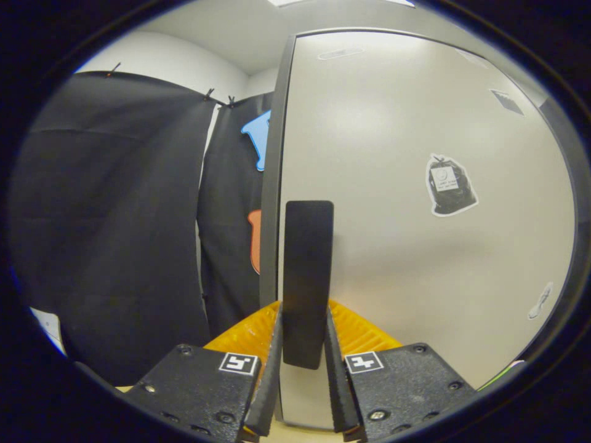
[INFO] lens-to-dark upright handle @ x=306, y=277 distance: 4.4in
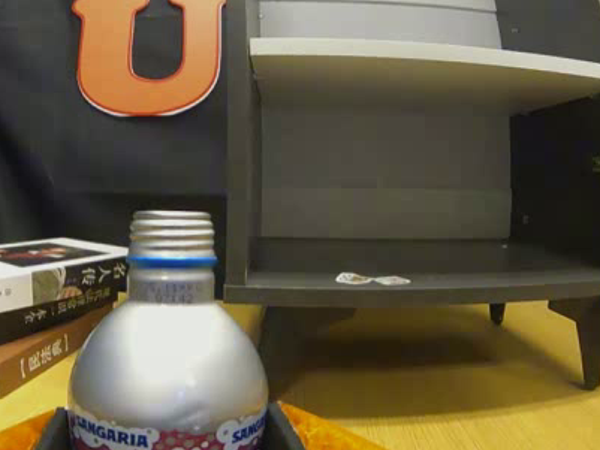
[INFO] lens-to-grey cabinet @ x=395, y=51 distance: 12.8in
